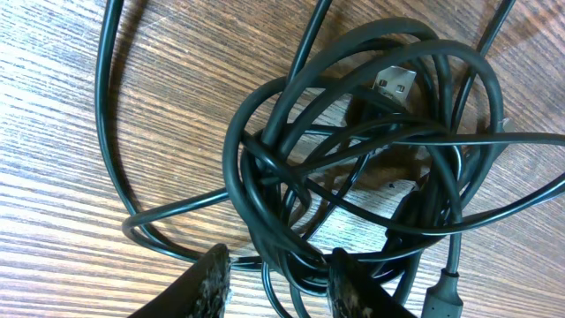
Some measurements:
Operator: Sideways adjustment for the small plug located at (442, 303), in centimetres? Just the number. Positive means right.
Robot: +6.9
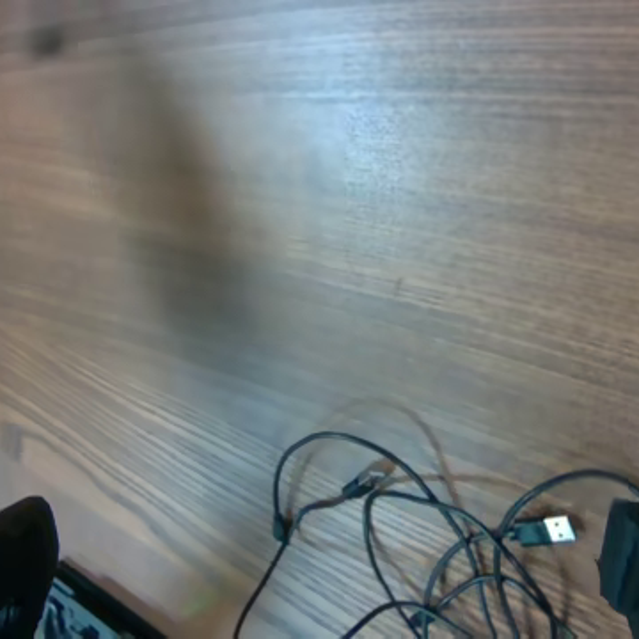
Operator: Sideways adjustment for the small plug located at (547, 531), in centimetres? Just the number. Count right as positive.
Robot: +10.6
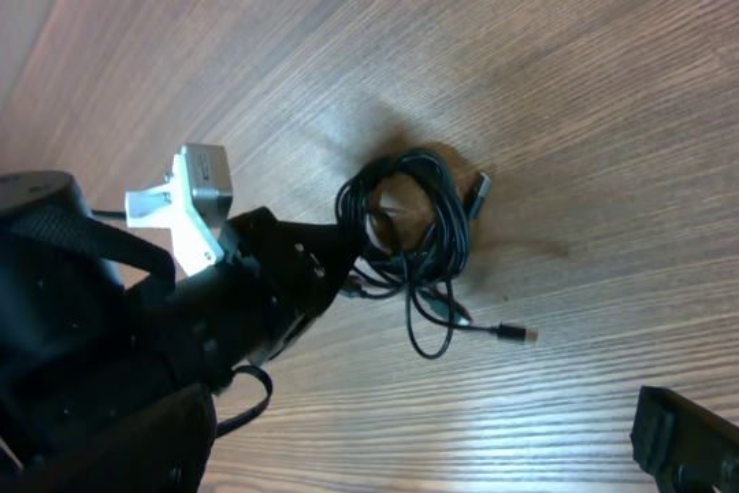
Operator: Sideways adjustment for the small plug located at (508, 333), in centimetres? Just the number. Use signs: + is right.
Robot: +5.2
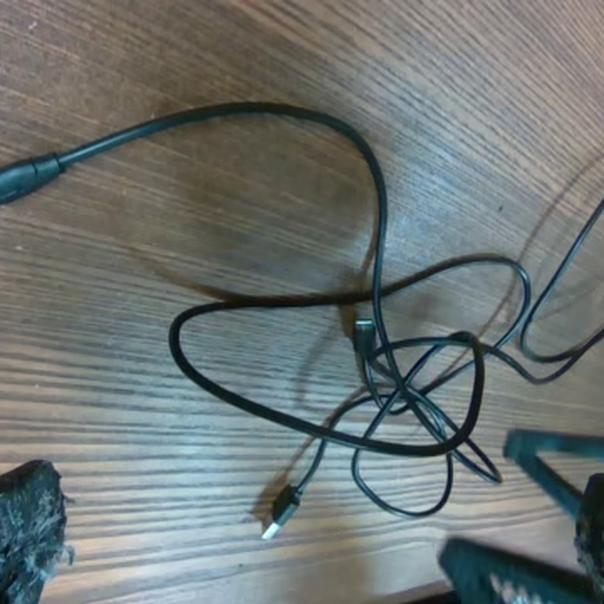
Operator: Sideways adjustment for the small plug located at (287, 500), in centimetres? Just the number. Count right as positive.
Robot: -2.1
